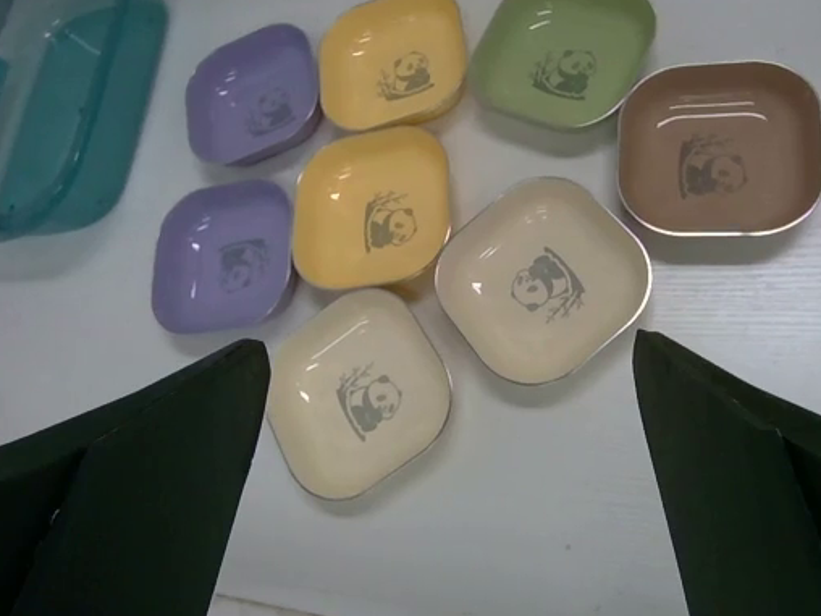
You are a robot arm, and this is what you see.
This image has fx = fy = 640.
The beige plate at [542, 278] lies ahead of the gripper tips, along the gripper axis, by 235 mm.
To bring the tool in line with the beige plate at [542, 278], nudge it right.
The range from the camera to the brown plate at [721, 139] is 499 mm.
